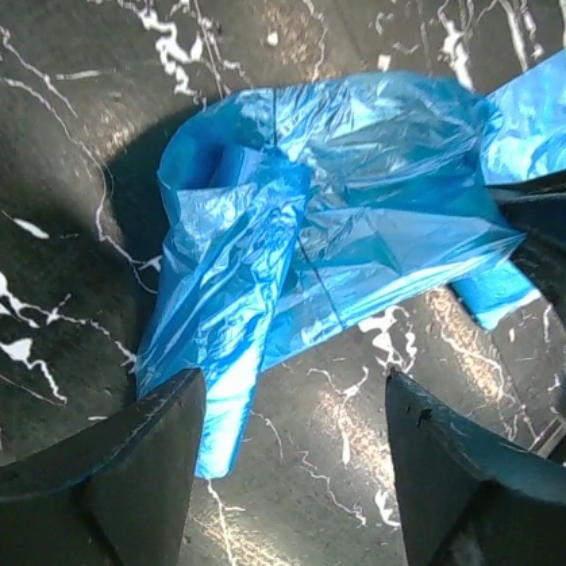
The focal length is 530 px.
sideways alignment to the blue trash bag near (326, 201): 12 mm to the right.
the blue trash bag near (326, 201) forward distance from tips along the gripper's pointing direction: 80 mm.
